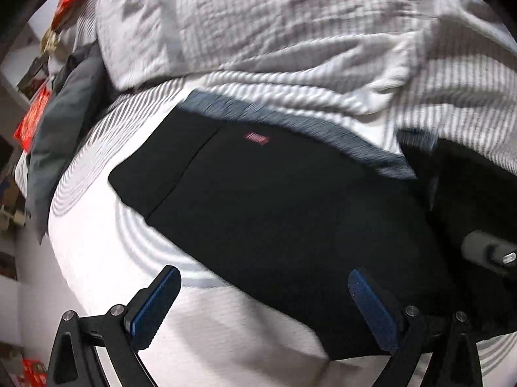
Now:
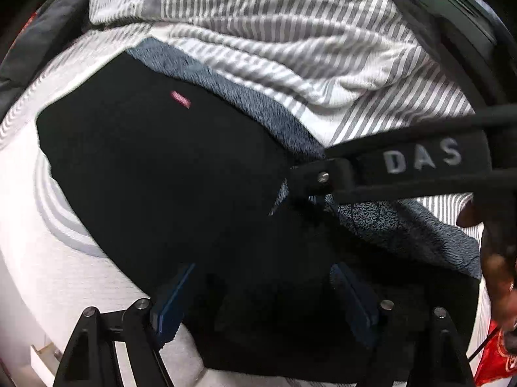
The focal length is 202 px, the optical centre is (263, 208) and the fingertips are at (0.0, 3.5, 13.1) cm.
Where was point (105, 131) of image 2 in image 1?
[190, 178]
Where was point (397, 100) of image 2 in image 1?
[422, 87]
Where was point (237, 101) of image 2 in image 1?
[304, 130]
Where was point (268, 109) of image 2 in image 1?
[330, 131]
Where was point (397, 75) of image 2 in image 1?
[414, 65]
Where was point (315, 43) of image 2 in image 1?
[339, 59]
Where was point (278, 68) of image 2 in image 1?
[319, 92]
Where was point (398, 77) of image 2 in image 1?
[416, 66]
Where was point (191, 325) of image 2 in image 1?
[311, 325]
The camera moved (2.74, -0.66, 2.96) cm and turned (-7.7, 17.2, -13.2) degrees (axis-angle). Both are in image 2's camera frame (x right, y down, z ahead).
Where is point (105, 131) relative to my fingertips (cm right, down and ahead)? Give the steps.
Same point in image 1: (190, 178)
Lens distortion: too large to triangulate
Estimated depth ≈ 12.5 cm
Right of the camera ≈ -13.5 cm
Down from the camera ≈ -6.7 cm
From the fingertips = (right, down, depth) - fingertips = (-13.5, -6.7, 12.5) - (0.0, 3.5, 13.1) = (-13.5, -10.2, -0.6) cm
Between the fingers? no
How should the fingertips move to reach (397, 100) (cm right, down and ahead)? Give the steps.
Same point in image 1: (422, 87)
Lens distortion: too large to triangulate
Estimated depth ≈ 20.0 cm
Right of the camera ≈ 18.4 cm
Down from the camera ≈ -14.8 cm
From the fingertips = (right, down, depth) - fingertips = (18.4, -14.8, 20.0) - (0.0, 3.5, 13.1) = (18.4, -18.3, 6.9) cm
Between the fingers? no
